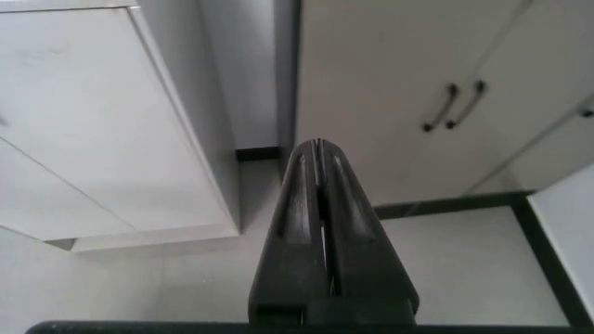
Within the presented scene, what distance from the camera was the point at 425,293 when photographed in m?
1.08

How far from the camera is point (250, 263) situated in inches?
41.35

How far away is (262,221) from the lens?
1.15m

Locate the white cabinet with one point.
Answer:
[93,121]
